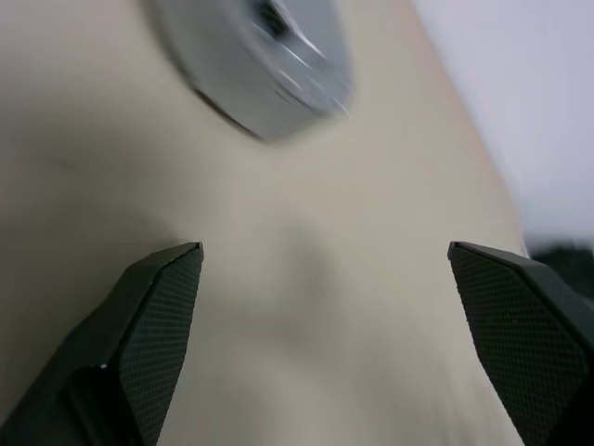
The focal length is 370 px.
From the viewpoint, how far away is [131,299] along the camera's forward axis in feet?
0.214

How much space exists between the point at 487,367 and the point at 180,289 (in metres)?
0.072

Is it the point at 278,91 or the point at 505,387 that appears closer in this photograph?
the point at 505,387

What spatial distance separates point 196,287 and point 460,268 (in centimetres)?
7.0

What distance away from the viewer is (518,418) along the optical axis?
71 millimetres

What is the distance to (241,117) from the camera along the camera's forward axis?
0.146 m

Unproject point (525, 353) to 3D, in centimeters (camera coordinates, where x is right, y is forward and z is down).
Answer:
(4.4, 6.9, 2.4)

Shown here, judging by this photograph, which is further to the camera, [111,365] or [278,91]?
[278,91]

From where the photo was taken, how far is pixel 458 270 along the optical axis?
99 mm

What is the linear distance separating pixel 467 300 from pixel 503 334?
18 mm

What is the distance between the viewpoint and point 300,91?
0.130 meters

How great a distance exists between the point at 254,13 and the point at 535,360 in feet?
0.398

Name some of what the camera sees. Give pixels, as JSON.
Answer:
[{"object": "housing", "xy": [255, 60]}]

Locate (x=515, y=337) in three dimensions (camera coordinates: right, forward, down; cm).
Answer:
(4.4, 7.2, 2.2)

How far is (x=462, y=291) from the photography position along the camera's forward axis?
9.6 cm

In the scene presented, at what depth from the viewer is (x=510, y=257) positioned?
0.079 m

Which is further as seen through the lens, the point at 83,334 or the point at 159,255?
the point at 159,255

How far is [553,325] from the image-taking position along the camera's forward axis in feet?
0.202
